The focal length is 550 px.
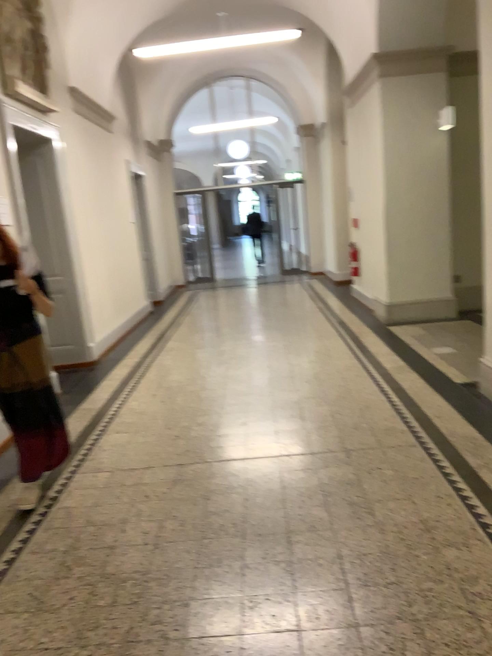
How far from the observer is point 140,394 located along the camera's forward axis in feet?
15.5

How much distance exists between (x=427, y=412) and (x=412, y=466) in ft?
2.61

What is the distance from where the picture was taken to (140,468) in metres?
3.27

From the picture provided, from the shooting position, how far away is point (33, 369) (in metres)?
3.07

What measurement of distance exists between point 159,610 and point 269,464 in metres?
1.24

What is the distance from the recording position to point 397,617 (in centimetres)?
191

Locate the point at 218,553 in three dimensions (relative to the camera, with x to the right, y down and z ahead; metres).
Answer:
(-0.13, 0.98, 2.37)

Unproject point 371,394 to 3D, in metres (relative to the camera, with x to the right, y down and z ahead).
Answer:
(0.94, 0.52, 4.13)

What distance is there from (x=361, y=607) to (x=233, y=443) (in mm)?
1640

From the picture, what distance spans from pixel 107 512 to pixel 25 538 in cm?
39

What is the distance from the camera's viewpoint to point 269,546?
239 centimetres

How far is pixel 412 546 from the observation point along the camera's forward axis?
2.29 meters

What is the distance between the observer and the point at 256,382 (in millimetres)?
4773

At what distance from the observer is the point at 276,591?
2.10m

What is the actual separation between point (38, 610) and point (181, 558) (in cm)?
58

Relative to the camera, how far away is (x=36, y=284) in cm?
310

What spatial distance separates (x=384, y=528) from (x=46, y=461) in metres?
1.86

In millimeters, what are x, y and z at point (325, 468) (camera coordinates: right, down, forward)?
(434, 790, 3043)
